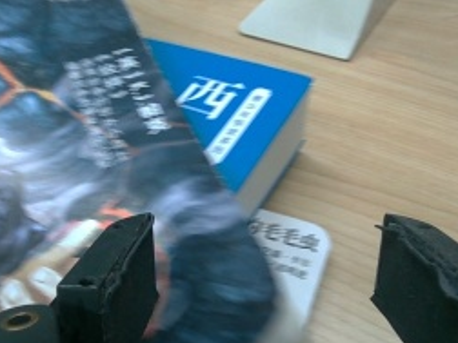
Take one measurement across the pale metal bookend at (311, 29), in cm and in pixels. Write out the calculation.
Actual size ≈ 8.6 cm
Opposite edges: (240, 29), (371, 29)
Size in the image = 371 − 240 = 131 px
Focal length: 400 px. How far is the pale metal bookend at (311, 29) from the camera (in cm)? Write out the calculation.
Depth = focal length × actual size ÷ size in the image = 400 × 8.6 ÷ 131 = 26.3 cm
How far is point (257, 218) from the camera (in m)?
0.172
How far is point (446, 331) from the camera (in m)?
0.072
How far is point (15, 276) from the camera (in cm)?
10.1
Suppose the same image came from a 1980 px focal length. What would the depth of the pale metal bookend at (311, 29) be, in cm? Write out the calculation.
Depth = focal length × actual size ÷ size in the image = 1980 × 8.6 ÷ 131 = 130.0 cm
